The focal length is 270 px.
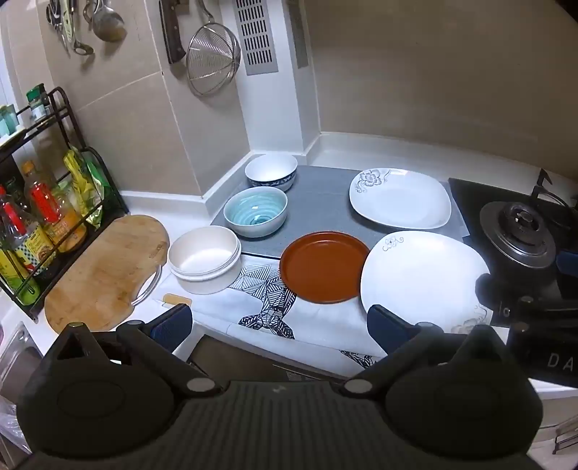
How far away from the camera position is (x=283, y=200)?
0.527 m

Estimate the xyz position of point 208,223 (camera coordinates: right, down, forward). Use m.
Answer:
(-0.160, -0.055, 0.596)

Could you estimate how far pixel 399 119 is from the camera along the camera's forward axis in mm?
639

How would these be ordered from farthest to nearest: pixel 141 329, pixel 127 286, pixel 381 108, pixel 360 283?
1. pixel 381 108
2. pixel 127 286
3. pixel 360 283
4. pixel 141 329

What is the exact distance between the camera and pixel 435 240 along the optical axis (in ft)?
1.322

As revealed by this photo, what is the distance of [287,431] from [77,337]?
0.268 feet

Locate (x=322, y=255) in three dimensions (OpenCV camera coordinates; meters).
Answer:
(0.069, 0.012, 0.458)

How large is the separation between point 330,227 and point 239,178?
0.944 ft

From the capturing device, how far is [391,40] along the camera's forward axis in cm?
49.2

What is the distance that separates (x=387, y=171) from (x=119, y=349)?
0.610 meters

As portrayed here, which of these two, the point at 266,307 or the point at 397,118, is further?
the point at 397,118

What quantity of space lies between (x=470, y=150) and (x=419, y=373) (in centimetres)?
79.3

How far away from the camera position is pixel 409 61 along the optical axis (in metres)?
0.513

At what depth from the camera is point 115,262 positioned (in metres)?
0.532

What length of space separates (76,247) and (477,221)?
95.9 cm

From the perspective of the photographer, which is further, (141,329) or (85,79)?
(85,79)

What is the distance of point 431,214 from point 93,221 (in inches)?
32.48

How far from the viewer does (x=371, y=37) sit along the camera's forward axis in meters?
0.505

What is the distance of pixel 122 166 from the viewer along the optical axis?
610 millimetres

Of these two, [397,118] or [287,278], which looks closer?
[287,278]

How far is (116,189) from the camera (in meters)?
0.647

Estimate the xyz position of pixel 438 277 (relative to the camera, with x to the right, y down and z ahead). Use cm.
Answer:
(24.6, 4.6, 37.6)

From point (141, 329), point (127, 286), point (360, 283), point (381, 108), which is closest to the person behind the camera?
point (141, 329)
